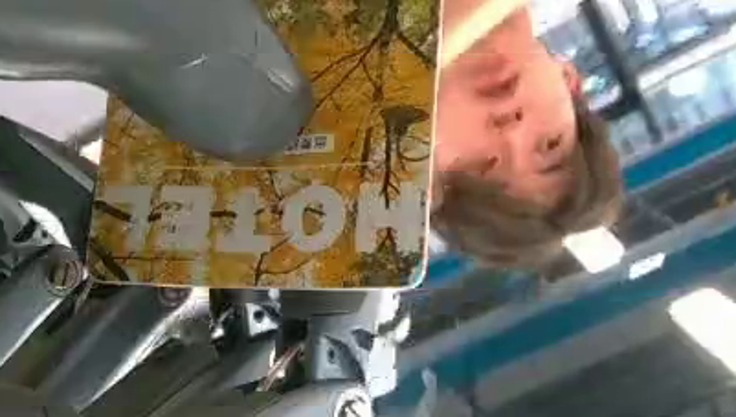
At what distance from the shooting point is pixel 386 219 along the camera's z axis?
12.0cm

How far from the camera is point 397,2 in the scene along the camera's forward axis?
0.410ft

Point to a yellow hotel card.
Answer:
(345, 28)

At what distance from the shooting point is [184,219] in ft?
0.412

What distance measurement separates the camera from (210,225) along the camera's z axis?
125 mm
